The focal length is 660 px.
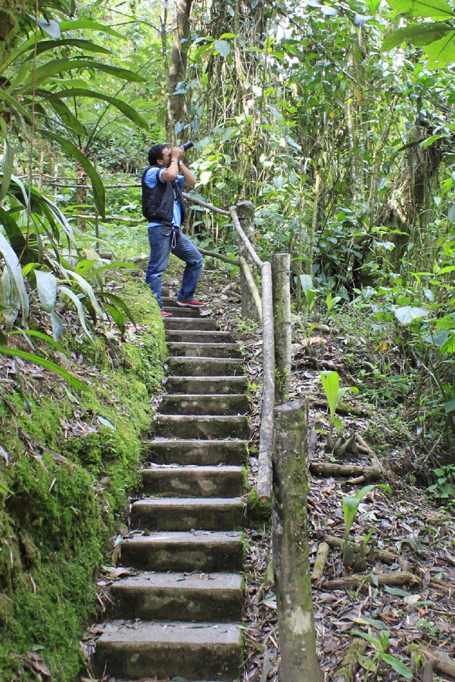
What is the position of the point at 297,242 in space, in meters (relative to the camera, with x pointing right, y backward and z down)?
(0.71, -6.65, -1.00)

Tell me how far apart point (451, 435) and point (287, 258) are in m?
1.46

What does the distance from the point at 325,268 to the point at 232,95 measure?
7.07ft

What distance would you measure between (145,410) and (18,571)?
1863 mm

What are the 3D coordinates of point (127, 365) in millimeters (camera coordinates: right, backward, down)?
(-611, -4125, 145)

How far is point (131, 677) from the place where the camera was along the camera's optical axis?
272 cm

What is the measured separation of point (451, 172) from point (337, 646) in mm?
2787

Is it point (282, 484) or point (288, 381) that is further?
point (288, 381)

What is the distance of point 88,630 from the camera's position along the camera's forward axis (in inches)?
110

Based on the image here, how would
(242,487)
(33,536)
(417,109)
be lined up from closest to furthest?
1. (33,536)
2. (242,487)
3. (417,109)

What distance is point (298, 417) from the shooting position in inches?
95.8

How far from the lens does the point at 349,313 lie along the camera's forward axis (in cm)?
596

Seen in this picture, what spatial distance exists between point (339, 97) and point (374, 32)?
71 centimetres

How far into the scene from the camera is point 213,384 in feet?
15.6

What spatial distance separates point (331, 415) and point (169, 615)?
1684mm

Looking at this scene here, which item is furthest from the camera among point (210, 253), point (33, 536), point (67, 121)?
point (210, 253)

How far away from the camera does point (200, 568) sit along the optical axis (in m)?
3.22

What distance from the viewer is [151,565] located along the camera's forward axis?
10.6ft

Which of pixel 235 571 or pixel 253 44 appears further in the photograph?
pixel 253 44

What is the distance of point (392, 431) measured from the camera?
4.30m

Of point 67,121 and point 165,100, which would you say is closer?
point 67,121

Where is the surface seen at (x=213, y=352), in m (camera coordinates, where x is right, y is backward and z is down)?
(-0.11, -5.30, 0.08)

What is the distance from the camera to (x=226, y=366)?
5.07 m
